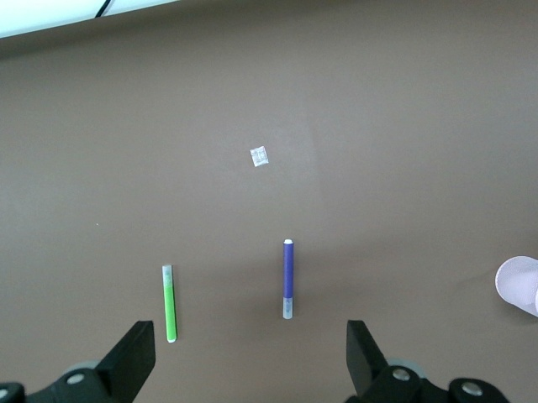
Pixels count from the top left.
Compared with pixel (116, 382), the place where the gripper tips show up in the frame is higher.
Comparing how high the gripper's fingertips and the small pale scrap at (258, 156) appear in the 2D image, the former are lower.
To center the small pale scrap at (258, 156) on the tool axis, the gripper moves 12 millimetres left and 109 millimetres up.
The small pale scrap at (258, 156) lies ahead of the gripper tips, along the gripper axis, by 390 millimetres.
